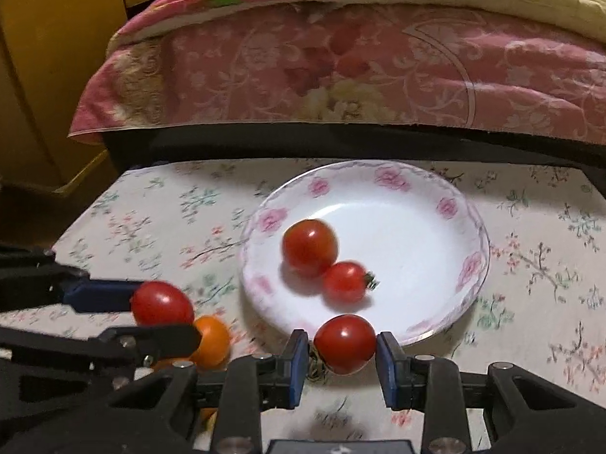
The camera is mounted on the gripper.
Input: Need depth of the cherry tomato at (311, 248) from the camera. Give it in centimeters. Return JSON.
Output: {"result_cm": 25.2}
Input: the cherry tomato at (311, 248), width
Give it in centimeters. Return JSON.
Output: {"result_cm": 4.0}
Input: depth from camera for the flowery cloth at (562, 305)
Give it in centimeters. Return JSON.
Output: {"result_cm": 24.0}
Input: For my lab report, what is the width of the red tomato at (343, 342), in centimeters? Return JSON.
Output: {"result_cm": 2.4}
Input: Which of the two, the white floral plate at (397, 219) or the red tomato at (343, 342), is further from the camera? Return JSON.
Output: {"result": "white floral plate"}
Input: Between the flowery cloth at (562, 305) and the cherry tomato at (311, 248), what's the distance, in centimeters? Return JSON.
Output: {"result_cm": 19.6}
